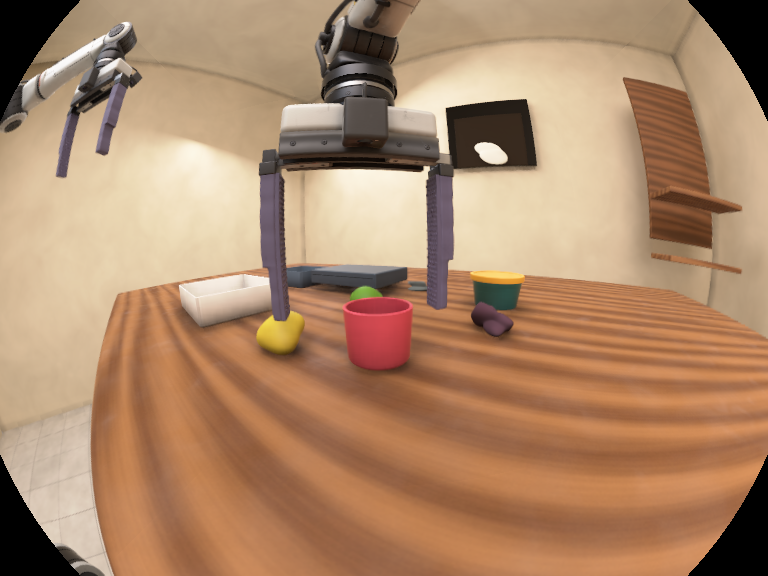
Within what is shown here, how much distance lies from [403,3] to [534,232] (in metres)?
1.596

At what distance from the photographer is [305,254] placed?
2.562 m

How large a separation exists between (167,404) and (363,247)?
2047 mm

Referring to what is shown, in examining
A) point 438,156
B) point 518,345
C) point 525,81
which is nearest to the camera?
point 438,156

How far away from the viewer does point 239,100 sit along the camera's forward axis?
157.5cm

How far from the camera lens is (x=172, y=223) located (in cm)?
136.5

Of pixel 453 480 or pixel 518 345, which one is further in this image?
pixel 518 345

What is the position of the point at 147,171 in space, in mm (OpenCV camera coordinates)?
(-1701, -838, 1099)

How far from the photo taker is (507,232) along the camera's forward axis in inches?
58.44

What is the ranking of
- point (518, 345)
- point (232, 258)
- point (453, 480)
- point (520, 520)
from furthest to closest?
point (232, 258), point (518, 345), point (453, 480), point (520, 520)

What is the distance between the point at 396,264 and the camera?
77.94 inches

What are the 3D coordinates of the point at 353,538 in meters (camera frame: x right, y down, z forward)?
(-0.012, 0.095, 0.062)

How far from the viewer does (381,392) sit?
0.170m

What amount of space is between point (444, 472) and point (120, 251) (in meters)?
2.084

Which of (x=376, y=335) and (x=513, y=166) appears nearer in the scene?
(x=376, y=335)

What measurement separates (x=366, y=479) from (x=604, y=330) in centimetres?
33.4

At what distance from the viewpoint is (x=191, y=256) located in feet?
5.051

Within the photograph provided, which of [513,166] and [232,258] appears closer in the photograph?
[513,166]

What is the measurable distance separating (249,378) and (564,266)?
5.586 ft

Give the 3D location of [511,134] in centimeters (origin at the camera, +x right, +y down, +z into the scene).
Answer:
(82.5, -99.4, 127.7)

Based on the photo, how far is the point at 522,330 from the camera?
27.3 cm

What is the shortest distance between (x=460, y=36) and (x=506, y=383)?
7.400 ft

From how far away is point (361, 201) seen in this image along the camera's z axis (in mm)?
2057
